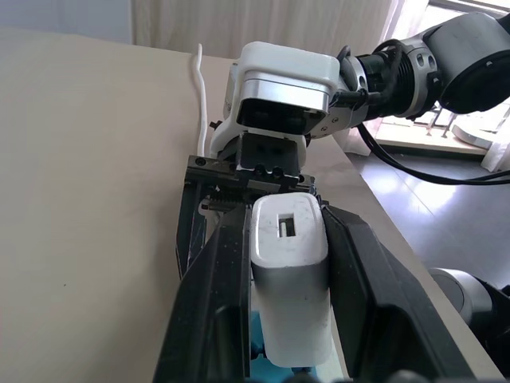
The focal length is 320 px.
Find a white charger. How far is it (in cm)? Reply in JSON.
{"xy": [288, 231], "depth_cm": 9.4}
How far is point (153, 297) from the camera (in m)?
0.17
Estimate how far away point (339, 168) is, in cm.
32.8
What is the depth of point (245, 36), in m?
1.27
